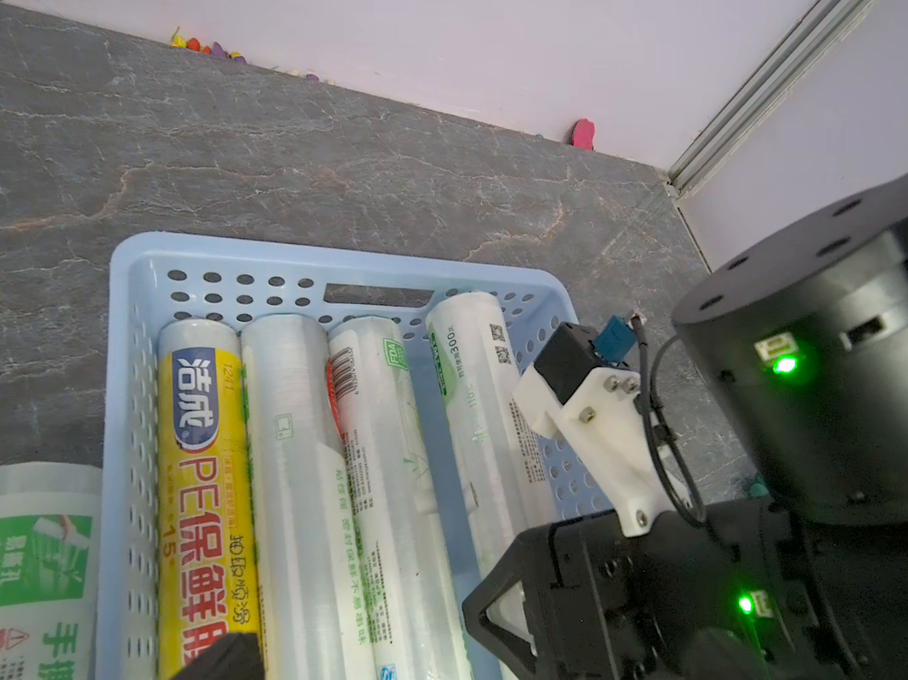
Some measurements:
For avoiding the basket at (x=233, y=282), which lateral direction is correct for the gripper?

Right.

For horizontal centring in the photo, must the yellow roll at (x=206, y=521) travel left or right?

Right.

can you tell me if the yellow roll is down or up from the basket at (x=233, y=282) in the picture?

Down.

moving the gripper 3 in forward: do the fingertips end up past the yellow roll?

No.

